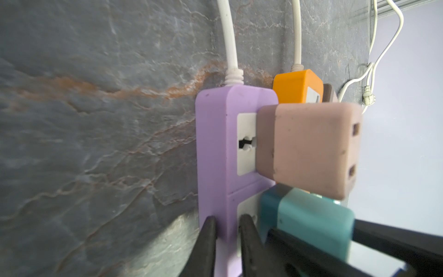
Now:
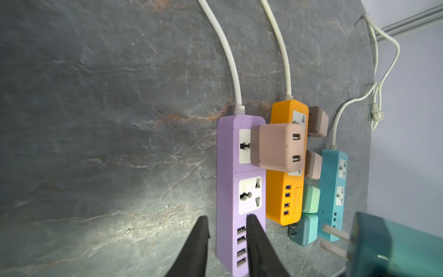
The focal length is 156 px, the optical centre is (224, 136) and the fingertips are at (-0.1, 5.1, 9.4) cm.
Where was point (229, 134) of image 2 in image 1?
[219, 123]
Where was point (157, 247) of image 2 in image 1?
out of view
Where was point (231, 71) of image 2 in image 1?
[216, 3]
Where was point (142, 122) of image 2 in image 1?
out of view
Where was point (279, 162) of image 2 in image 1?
[322, 182]
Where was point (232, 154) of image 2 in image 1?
[224, 160]
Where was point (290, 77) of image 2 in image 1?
[301, 38]
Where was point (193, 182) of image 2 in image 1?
[136, 219]
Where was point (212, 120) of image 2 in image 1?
[175, 97]
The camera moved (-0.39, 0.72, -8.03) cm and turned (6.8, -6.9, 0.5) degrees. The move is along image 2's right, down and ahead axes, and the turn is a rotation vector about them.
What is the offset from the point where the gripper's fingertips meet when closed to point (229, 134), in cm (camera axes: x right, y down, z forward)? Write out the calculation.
Match in image 1: (219, 123)
Lens distortion: small
Without the rotation = (219, 123) rotated by (-6.8, 6.9, -0.5) degrees = (238, 142)
Parallax in x = 238 − 229 = 9 px, too small to triangulate
Depth ≈ 16.1 cm
Right of the camera = (x − centre x) × depth ÷ focal length = (229 − 224) × 16.1 ÷ 156 = 0.5 cm
Down from the camera = (y − centre y) × depth ÷ focal length = (134 − 136) × 16.1 ÷ 156 = -0.2 cm
Offset = (right, down, depth) − fingertips = (0.5, -0.2, 16.1) − (-0.1, 5.1, 9.4) = (0.6, -5.3, 6.7) cm
Between the fingers? no
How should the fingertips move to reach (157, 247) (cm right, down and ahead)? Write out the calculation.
Match in image 1: out of view, so can't triangulate
Depth ≈ 14.5 cm
Right of the camera ≈ -6.2 cm
Down from the camera ≈ 9.7 cm
Offset = (right, down, depth) − fingertips = (-6.2, 9.7, 14.5) − (-0.1, 5.1, 9.4) = (-6.1, 4.6, 5.1) cm
Between the fingers? no
